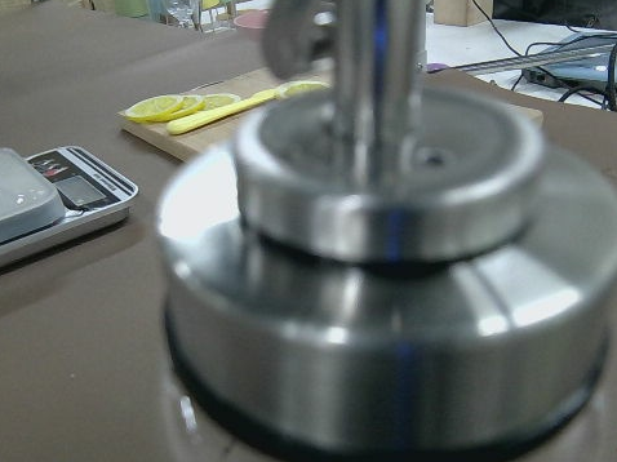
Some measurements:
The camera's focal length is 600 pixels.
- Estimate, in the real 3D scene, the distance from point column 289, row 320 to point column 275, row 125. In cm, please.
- 10.5 cm.
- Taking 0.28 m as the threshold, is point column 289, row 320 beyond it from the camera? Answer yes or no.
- No.
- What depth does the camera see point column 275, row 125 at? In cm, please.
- 28.0 cm.
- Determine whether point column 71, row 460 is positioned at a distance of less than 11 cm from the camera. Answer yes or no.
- No.
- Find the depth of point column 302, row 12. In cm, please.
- 26.8 cm.
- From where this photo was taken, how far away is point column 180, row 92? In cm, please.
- 70.4 cm.
